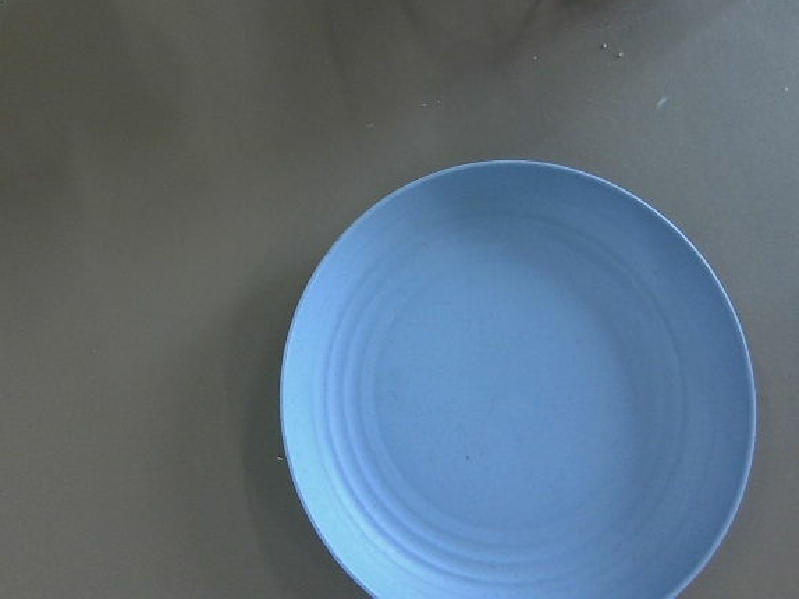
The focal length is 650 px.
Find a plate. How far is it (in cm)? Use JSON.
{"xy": [518, 397], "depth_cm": 32.8}
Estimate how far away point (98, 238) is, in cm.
33.3
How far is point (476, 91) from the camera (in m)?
0.358
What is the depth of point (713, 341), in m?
0.321
